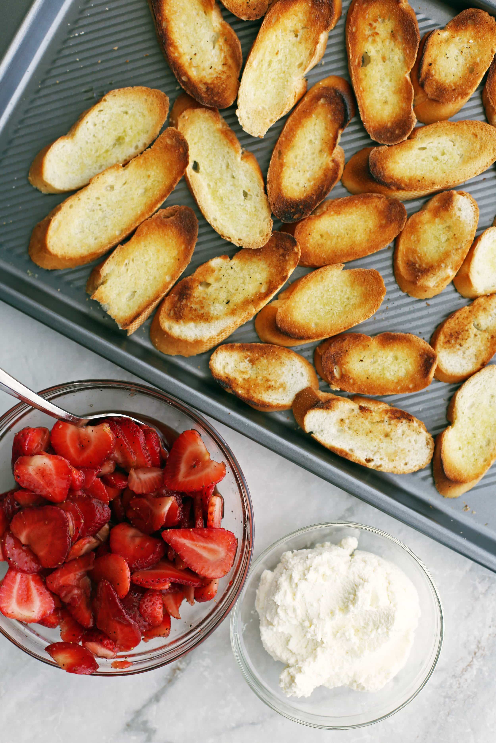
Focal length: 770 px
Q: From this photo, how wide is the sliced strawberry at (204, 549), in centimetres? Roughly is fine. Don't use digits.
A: two centimetres
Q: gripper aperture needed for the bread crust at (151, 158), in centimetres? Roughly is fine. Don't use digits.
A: four centimetres
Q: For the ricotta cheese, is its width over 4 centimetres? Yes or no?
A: yes
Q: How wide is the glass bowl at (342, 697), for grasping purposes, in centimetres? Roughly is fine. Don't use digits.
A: twelve centimetres
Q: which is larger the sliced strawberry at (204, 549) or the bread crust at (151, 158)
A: the bread crust
